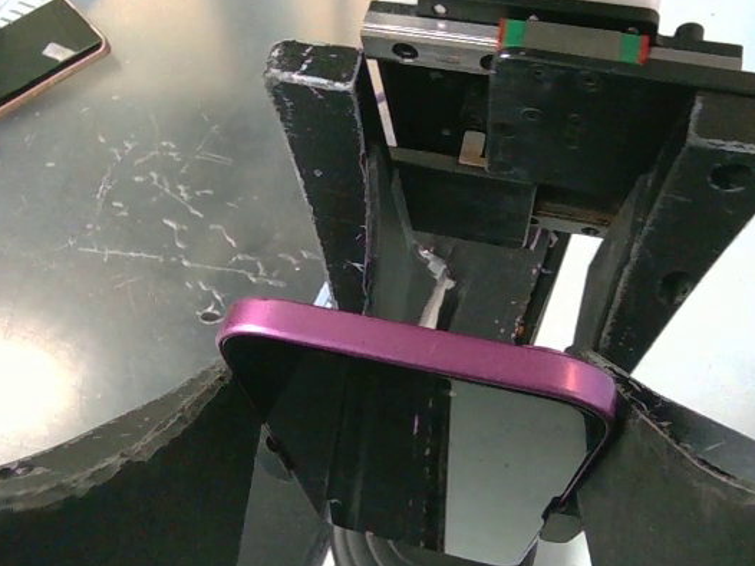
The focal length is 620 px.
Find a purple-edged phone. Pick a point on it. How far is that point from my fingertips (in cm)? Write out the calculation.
Where the fingertips would meet: at (412, 357), depth ≈ 14.9 cm
Purple-edged phone: at (438, 428), depth ≈ 11.4 cm
Ahead = object depth − fingertip depth = 11.4 − 14.9 = -3.5 cm
Right of the fingertips ≈ 0.5 cm
Down from the fingertips ≈ 0.9 cm
Straight-line distance = √(ahead² + right² + down²) = √((-3.5)² + 0.5² + 0.9²) = 3.6 cm
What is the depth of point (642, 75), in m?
0.120
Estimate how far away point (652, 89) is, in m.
0.122
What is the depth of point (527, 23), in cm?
12.8
